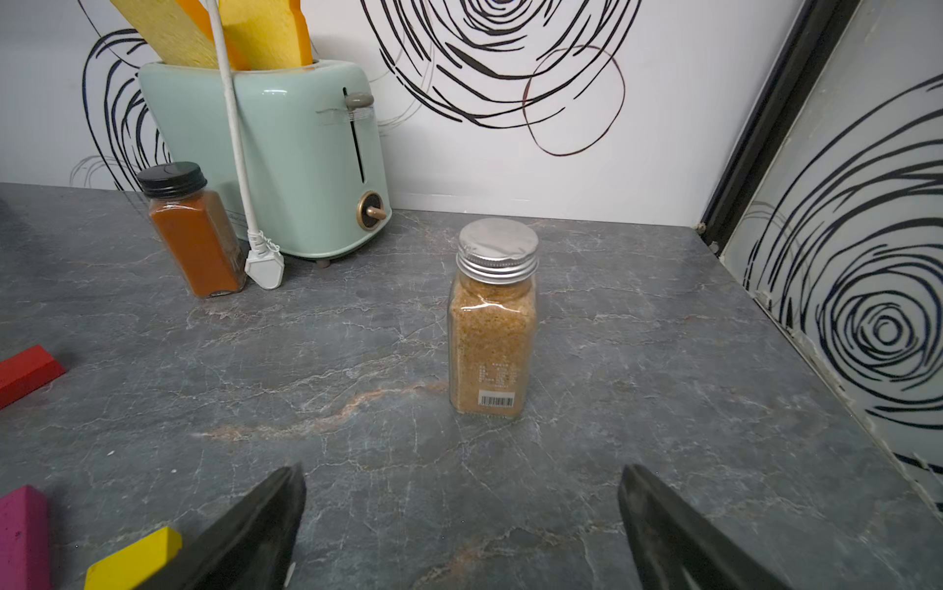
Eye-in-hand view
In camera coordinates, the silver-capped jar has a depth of 170 millimetres.
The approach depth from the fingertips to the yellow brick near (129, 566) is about 18 millimetres.
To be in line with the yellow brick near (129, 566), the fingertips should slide 151 millimetres to the left.
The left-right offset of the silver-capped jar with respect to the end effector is 15 millimetres to the right.
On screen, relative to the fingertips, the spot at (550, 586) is lower.
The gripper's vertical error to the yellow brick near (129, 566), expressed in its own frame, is 82 millimetres down.
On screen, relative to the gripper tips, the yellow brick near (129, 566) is lower.
